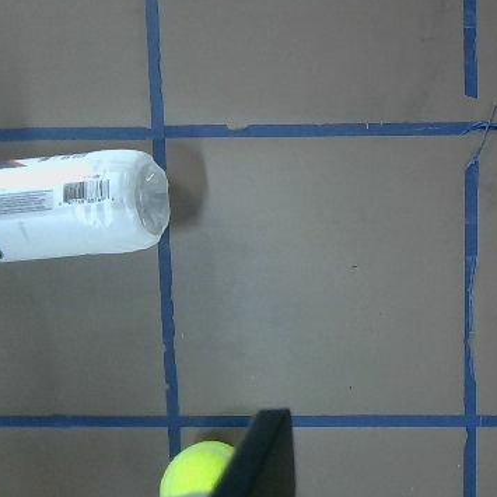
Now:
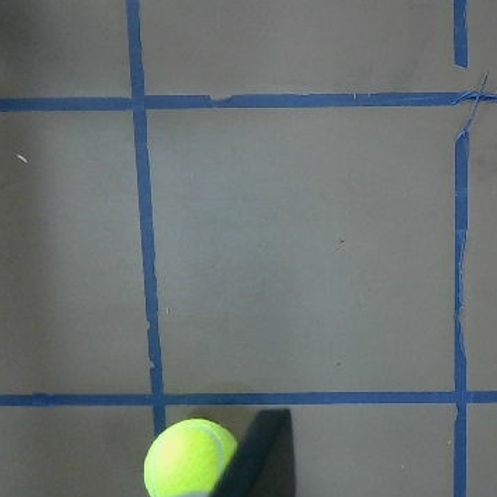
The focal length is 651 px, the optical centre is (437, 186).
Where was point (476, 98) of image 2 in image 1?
[486, 128]
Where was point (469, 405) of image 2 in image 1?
[479, 428]
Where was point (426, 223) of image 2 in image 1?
[436, 249]
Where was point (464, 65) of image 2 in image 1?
[474, 95]
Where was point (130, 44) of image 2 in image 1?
[151, 75]
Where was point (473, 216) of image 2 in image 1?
[483, 243]
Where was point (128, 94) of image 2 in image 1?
[148, 124]
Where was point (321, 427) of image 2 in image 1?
[331, 450]
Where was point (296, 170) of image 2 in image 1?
[310, 197]
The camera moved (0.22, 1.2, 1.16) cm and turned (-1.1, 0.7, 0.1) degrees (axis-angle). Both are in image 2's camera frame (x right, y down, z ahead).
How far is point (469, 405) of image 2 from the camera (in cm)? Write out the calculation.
Match in image 1: (479, 428)
Lens distortion: small
With the camera's turn undone = (479, 428) rotated by (1.1, -0.7, -0.1) degrees = (471, 414)
Shift in y = 414 − 405 = 9 px, too small to triangulate
Depth by eye ≈ 53.4 cm
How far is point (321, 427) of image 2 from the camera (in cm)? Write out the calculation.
Match in image 1: (331, 450)
Lens distortion: small
With the camera's turn undone = (331, 450) rotated by (1.1, -0.7, -0.1) degrees = (324, 436)
Shift in y = 436 − 427 = 9 px, too small to triangulate
Depth by eye ≈ 53.6 cm
